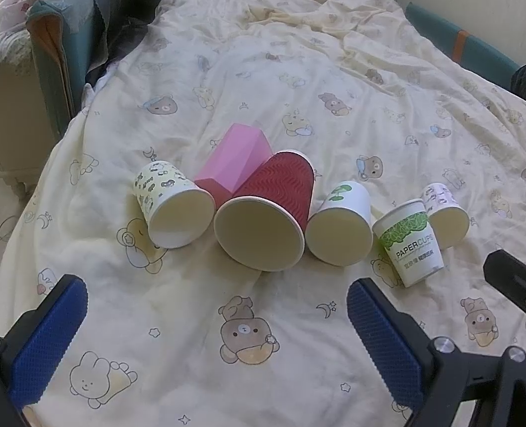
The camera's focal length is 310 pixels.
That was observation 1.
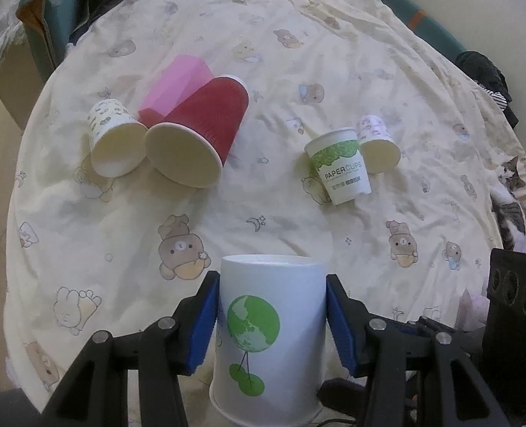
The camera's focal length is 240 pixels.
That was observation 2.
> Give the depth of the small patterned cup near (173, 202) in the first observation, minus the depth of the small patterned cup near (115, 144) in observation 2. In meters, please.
0.070 m
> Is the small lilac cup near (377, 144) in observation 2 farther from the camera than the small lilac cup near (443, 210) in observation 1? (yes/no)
no
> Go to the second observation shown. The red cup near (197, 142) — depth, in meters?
0.187 m
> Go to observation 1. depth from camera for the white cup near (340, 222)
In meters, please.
0.295 m
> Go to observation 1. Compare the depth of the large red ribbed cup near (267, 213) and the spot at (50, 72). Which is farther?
the spot at (50, 72)
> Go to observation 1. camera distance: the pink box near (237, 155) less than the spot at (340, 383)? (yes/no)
no
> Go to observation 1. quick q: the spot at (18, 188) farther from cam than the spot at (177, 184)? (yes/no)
yes
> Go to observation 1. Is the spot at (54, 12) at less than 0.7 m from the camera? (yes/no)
yes
